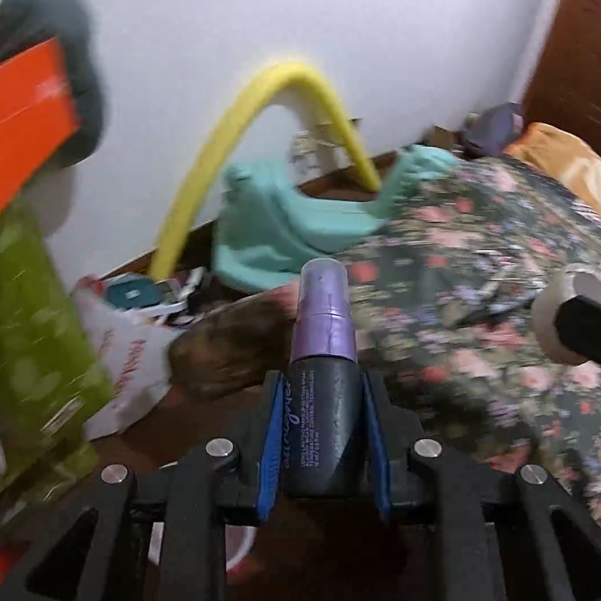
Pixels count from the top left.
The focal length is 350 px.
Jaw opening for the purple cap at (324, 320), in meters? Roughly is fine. 0.02
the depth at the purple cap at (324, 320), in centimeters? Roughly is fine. 12
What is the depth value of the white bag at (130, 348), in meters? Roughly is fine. 0.58
